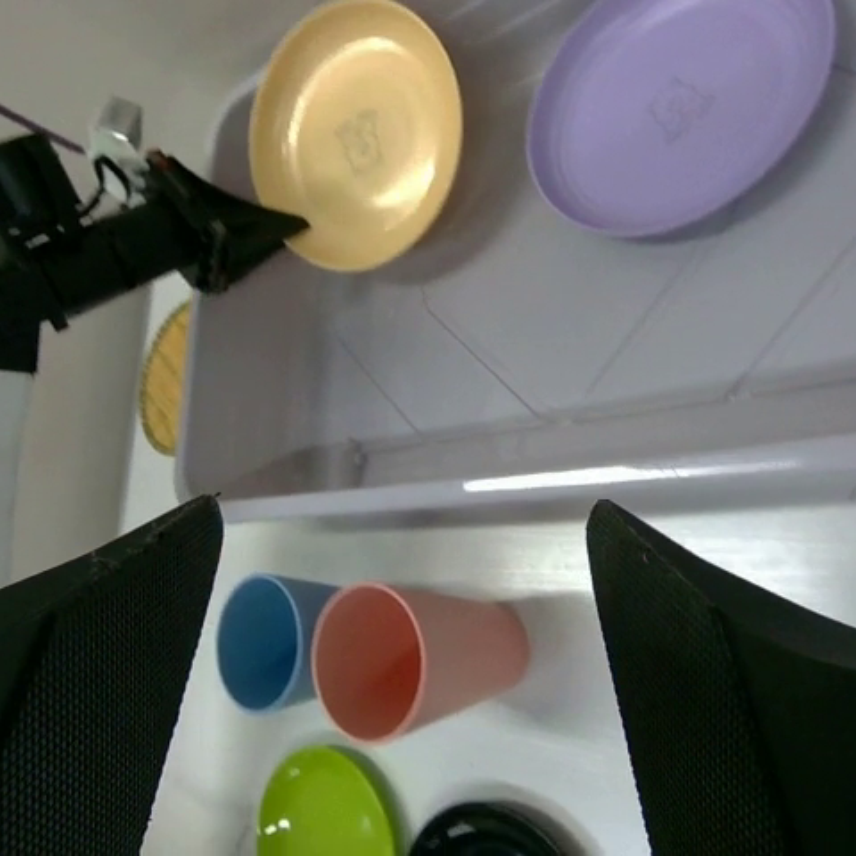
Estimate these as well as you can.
- How far must you still advance to be level with the blue cup @ (268, 616)? A rough figure will do.
- 13 cm
- Left or right: where is the lilac plate @ (669, 102) relative to the jaws?
- right
- Is the tool tip left of the blue cup @ (268, 616)? Return a boolean.
- false
- Depth reading at the lilac plate @ (669, 102)? A rough figure will do.
- 47 cm
